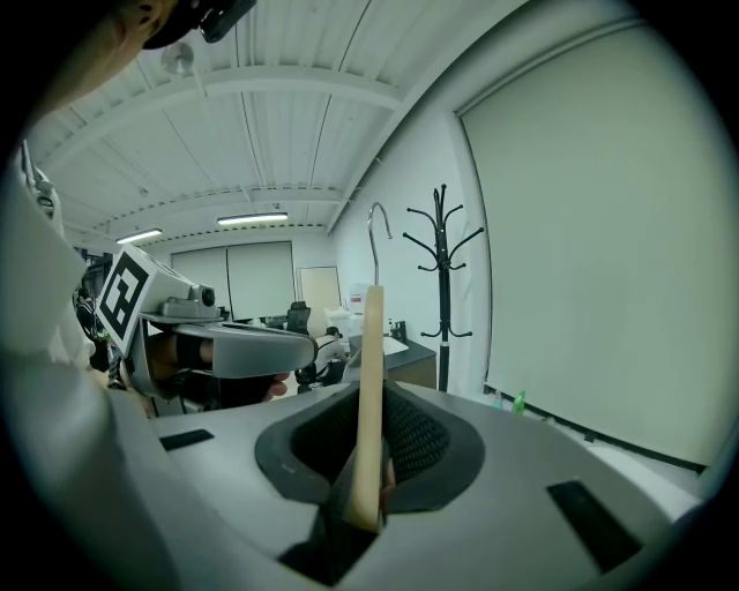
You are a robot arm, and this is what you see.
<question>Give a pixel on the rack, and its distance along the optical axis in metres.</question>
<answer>443,270, 0.79m</answer>
